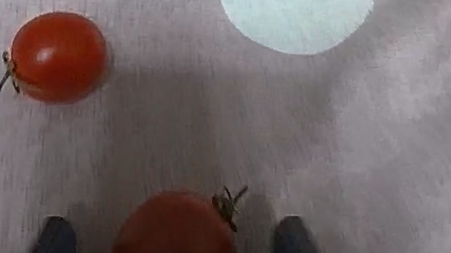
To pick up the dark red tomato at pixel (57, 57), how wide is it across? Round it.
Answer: Around 1 inch
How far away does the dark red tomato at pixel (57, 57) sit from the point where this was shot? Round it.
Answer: Around 5 inches
